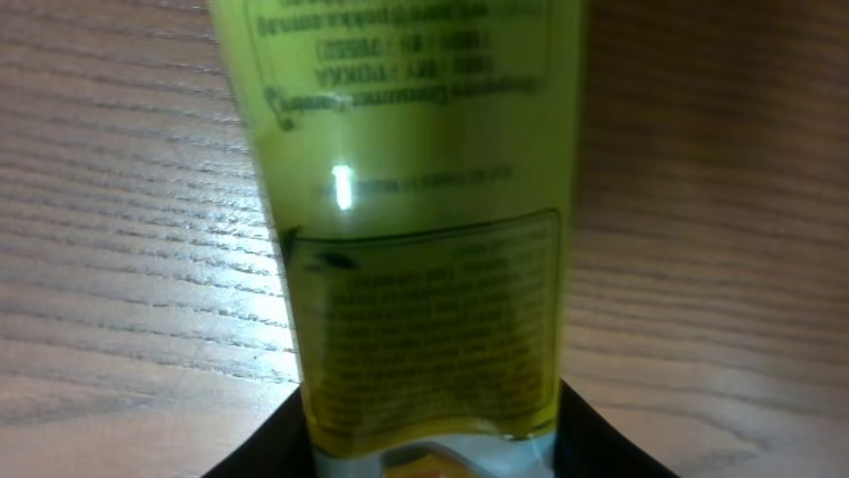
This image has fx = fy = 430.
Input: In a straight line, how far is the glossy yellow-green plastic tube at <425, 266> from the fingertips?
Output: Roughly 4.6 centimeters.
